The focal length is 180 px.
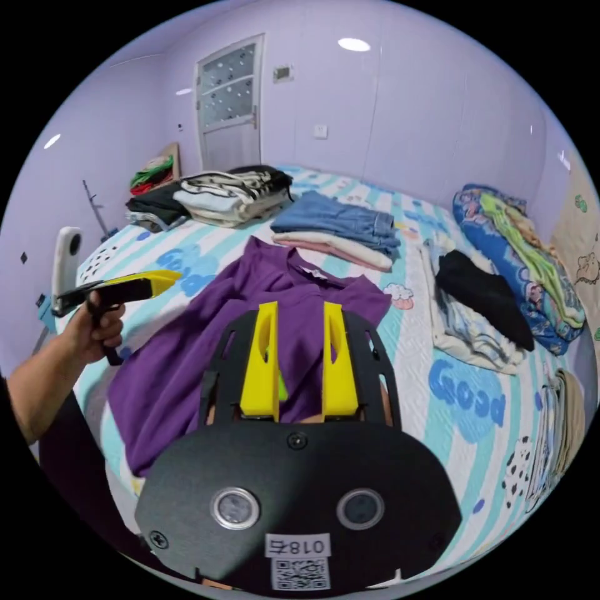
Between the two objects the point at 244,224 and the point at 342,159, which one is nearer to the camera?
the point at 244,224

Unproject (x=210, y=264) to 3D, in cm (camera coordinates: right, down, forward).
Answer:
(-21.5, -9.7, 37.5)

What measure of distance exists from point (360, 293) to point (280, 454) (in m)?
0.30

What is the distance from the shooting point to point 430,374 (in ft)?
0.76

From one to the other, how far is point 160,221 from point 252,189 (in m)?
0.35

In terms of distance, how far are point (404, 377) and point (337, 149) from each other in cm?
136.5

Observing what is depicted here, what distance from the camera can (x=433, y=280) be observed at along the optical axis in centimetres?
33.6

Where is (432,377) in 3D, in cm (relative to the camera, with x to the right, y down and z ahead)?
(21.3, 11.7, 22.8)

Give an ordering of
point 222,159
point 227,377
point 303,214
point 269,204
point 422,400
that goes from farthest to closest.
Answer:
1. point 222,159
2. point 269,204
3. point 303,214
4. point 422,400
5. point 227,377

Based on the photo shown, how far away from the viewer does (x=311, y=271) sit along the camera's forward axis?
0.34m

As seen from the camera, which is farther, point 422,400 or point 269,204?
point 269,204

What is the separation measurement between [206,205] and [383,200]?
81.2 cm

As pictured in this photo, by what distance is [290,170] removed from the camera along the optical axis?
1.04m

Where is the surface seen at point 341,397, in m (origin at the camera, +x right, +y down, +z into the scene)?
(0.015, 0.036, 0.063)

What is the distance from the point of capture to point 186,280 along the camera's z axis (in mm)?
339

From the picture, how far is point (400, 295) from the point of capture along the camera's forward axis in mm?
334

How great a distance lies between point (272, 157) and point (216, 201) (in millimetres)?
1147

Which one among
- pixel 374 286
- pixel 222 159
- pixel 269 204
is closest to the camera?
pixel 374 286

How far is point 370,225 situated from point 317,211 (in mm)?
148

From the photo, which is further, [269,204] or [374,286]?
[269,204]

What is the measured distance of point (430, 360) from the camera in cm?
24.8

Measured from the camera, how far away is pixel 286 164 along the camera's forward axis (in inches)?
44.98

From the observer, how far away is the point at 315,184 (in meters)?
0.83
